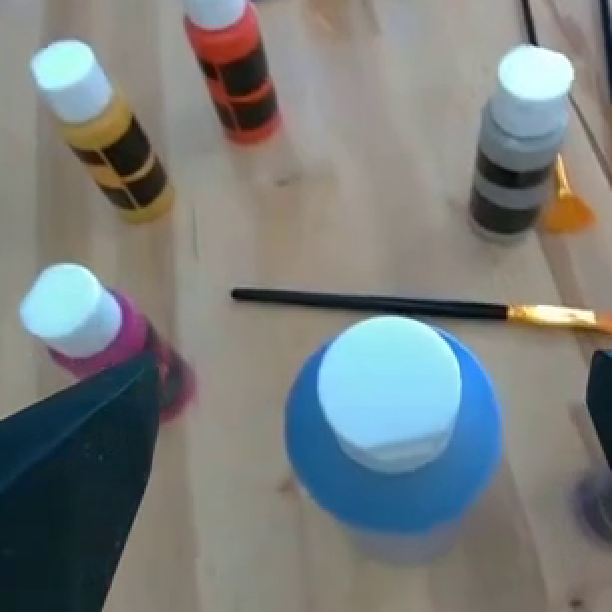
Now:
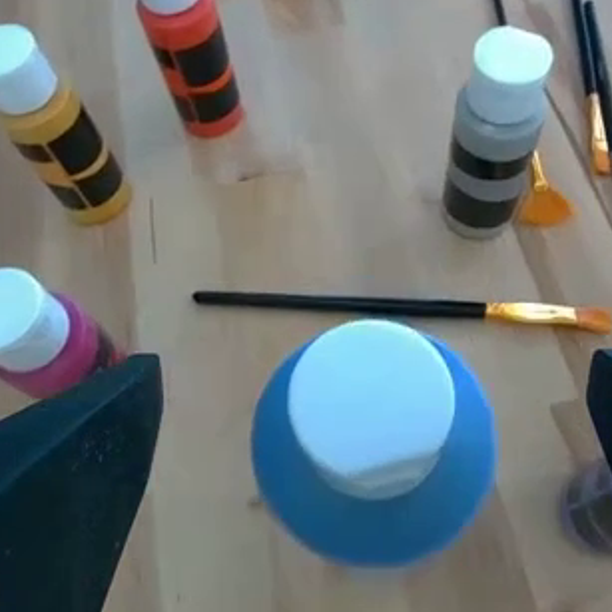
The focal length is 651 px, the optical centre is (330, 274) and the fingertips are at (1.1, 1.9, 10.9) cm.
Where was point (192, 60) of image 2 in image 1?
[234, 72]
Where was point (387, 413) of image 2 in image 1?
[402, 398]
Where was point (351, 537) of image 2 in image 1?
[372, 505]
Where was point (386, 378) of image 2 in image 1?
[401, 370]
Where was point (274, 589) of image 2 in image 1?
[302, 567]
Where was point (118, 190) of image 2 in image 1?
[163, 191]
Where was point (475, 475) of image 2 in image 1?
[481, 457]
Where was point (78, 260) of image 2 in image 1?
[127, 255]
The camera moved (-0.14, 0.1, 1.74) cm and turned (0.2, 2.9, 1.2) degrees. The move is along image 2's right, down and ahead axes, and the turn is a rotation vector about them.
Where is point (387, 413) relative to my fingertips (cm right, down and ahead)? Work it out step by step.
Same point in image 1: (402, 398)
Lens distortion: small
Corrected for the turn = (402, 398) rotated by (-0.2, -2.9, -1.2) degrees = (371, 399)
Shift in x = 371 - 387 = -16 px
Pixels from centre = 371 - 330 = 41 px
Depth = (focal length * move right - pixels from centre * move ahead) / shift = (651 * (-0.14) - 41 * 1.74) / (-16) = (-91.14 - 71.34) / (-16) = -162.48 / (-16) = 10.2 cm
Right of the camera = (x - centre x) * depth / focal length = (387 - 330) * 10.2 / 651 = 0.9 cm
Down from the camera = (y - centre y) * depth / focal length = (413 - 274) * 10.2 / 651 = 2.2 cm
Offset = (right, down, depth) - fingertips = (0.9, 2.2, 10.2) - (1.1, 1.9, 10.9) = (-0.2, 0.3, -0.7) cm
If I closed now, would that point be between the fingertips? yes
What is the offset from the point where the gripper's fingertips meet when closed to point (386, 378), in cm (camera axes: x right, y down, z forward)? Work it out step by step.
Same point in image 1: (401, 370)
Lens distortion: small
Corrected for the turn = (401, 370) rotated by (-0.2, -2.9, -1.2) degrees = (370, 371)
Shift in x = 370 - 386 = -16 px
Pixels from centre = 370 - 330 = 40 px
Depth = (focal length * move right - pixels from centre * move ahead) / shift = (651 * (-0.14) - 40 * 1.74) / (-16) = (-91.14 - 69.6) / (-16) = -160.74 / (-16) = 10.0 cm
Right of the camera = (x - centre x) * depth / focal length = (386 - 330) * 10.0 / 651 = 0.9 cm
Down from the camera = (y - centre y) * depth / focal length = (378 - 274) * 10.0 / 651 = 1.6 cm
Offset = (right, down, depth) - fingertips = (0.9, 1.6, 10.0) - (1.1, 1.9, 10.9) = (-0.2, -0.3, -0.9) cm
If I closed now, would that point be between the fingertips? yes
